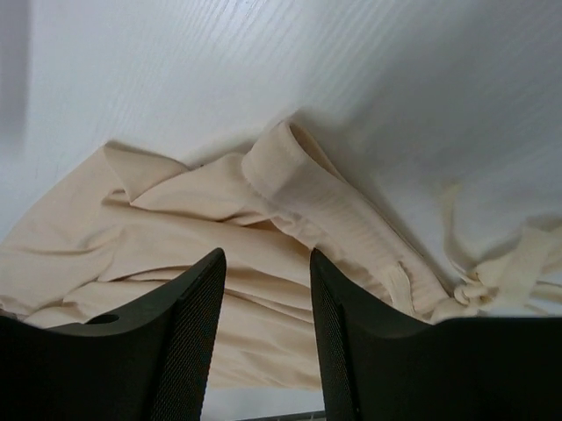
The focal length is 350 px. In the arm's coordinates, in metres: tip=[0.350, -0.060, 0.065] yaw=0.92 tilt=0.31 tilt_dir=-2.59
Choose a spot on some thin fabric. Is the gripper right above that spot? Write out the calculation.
Thin fabric: at (133, 217)
Where the gripper would land: (290, 199)
Offset right in the picture ~ -0.110 m
Offset up in the picture ~ -0.047 m
Picture right, in the arm's axes = (cos(yaw), sin(yaw)) = (cos(0.92), sin(0.92)) = (0.606, 0.796)
Picture up, in the arm's axes = (-sin(yaw), cos(yaw)) = (-0.796, 0.606)
Move = offset right * picture right + offset up * picture up = -0.110 * (0.606, 0.796) + (-0.047) * (-0.796, 0.606) = (-0.029, -0.116) m
New position = tip + move = (0.350, -0.060) + (-0.029, -0.116) = (0.321, -0.176) m
Length of the move = sqrt((-0.029)**2 + (-0.116)**2) = 0.120 m
Lined up (within 0.02 m)? 0.120 >= 0.02, so no
